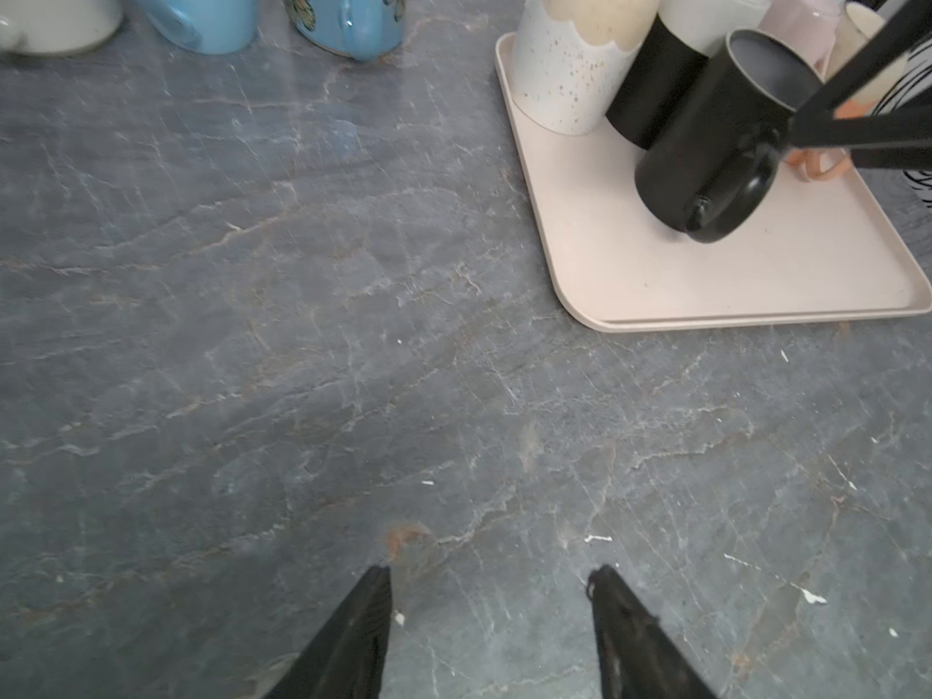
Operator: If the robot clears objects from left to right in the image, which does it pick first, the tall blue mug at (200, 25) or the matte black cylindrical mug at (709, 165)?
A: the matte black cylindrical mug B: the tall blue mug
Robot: B: the tall blue mug
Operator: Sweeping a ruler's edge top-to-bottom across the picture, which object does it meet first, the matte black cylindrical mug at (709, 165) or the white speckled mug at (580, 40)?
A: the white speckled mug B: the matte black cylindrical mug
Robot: A: the white speckled mug
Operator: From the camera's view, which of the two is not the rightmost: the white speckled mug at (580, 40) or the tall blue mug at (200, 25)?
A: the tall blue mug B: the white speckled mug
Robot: A: the tall blue mug
